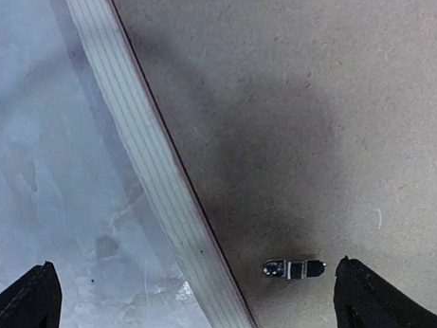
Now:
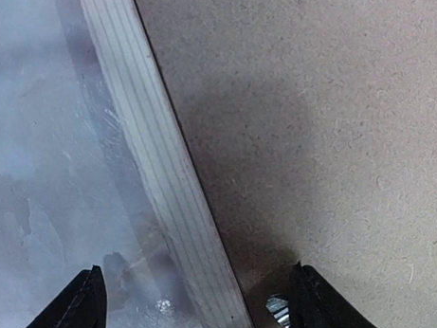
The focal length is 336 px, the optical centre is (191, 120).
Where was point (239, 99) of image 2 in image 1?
[196, 61]
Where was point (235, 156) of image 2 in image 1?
[196, 110]
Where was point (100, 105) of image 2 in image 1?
[89, 78]
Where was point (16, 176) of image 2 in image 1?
[24, 143]
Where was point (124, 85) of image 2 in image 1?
[100, 56]
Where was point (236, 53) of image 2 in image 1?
[191, 24]
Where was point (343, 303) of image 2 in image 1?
on the gripper
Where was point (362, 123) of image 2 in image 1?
[310, 76]
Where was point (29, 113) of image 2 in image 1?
[33, 89]
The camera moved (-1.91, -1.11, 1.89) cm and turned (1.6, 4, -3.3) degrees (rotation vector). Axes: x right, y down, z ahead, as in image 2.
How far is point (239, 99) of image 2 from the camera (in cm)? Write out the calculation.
Match in image 1: (196, 61)
Lens distortion: small
With the camera's turn undone = (196, 61) rotated by (-1.6, -4, 3.3) degrees = (176, 70)
Disparity in x = 176 - 239 = -63 px
Pixels from centre = 176 - 191 = -15 px
Depth = (focal length * move right - pixels from centre * move ahead) / disparity = (336 * (-1.91) - (-15) * 1.89) / (-63) = (-641.76 - (-28.35)) / (-63) = -613.41 / (-63) = 9.7 cm
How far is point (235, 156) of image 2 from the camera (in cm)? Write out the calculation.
Match in image 1: (196, 110)
Lens distortion: small
With the camera's turn undone = (196, 110) rotated by (-1.6, -4, 3.3) degrees = (173, 119)
Disparity in x = 173 - 235 = -62 px
Pixels from centre = 173 - 191 = -18 px
Depth = (focal length * move right - pixels from centre * move ahead) / disparity = (336 * (-1.91) - (-18) * 1.89) / (-62) = (-641.76 - (-34.02)) / (-62) = -607.74 / (-62) = 9.8 cm
